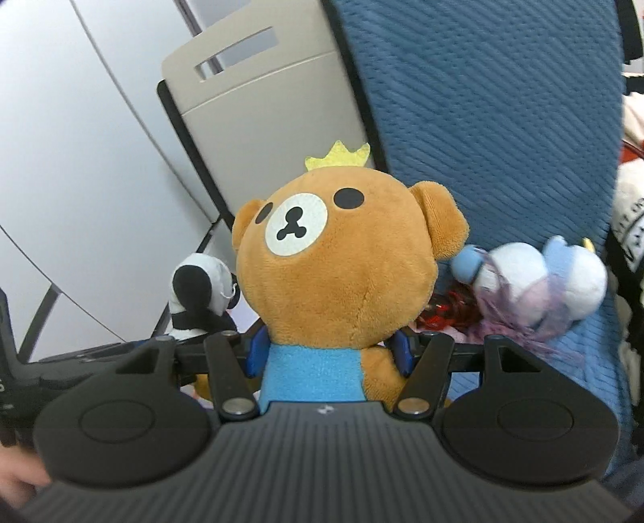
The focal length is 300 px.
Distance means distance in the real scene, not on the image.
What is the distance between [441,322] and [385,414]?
0.38m

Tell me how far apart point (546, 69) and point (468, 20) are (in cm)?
10.2

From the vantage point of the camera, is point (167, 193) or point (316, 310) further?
point (167, 193)

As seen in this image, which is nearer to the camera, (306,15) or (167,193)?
(306,15)

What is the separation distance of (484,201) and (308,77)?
275 millimetres

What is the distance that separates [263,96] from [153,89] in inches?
14.00

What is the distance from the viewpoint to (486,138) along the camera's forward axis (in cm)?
29.8

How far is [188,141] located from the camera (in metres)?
0.45

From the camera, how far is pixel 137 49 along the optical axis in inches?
17.81

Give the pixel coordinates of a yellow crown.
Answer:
(337, 158)

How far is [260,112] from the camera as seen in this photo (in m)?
0.38

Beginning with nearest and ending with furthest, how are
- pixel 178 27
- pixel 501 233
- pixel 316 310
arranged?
pixel 316 310 → pixel 501 233 → pixel 178 27

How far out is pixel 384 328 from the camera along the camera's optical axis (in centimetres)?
10.0

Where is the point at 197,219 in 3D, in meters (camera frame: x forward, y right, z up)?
(0.647, -0.289, 0.068)

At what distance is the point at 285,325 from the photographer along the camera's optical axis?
0.10 m

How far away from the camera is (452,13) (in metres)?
0.22

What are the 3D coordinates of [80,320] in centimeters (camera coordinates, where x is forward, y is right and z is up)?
(36.8, -40.4, -11.8)

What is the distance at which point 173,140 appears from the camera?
22.74 inches
